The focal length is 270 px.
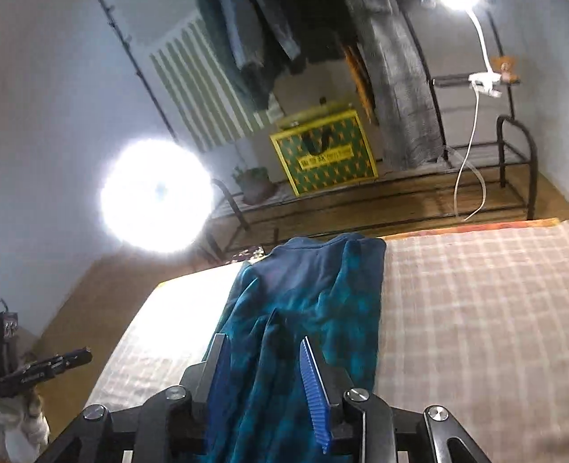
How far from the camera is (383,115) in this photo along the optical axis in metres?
0.750

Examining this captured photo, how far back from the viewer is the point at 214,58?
35.67 inches

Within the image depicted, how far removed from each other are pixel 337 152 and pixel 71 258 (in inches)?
101.83

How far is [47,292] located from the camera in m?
1.819

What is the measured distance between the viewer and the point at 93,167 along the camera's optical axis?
1.885 m

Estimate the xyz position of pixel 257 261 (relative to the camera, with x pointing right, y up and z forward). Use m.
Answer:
(-0.067, -0.074, 0.671)

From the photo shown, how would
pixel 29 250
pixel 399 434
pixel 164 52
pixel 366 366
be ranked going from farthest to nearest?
pixel 29 250
pixel 164 52
pixel 366 366
pixel 399 434

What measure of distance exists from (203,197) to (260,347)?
0.555m

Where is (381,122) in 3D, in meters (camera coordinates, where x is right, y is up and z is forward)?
(0.303, 0.346, 0.773)

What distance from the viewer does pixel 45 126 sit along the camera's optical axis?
5.430ft

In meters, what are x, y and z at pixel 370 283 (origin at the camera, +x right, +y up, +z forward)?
(0.147, -0.085, 0.442)

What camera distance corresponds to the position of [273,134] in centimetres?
101.0

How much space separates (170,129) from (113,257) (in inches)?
66.35

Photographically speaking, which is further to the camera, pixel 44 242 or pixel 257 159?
pixel 44 242

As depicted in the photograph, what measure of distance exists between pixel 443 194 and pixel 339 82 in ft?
2.351

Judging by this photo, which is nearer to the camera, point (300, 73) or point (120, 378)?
point (120, 378)

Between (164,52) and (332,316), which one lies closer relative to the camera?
(332,316)

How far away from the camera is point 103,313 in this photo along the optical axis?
1472mm

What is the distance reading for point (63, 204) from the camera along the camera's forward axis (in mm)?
2009

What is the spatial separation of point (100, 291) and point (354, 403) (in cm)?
229.2

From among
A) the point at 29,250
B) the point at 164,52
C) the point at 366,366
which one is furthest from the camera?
the point at 29,250

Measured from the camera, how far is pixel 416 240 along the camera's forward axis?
0.528 meters

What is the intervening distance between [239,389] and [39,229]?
8.547 feet
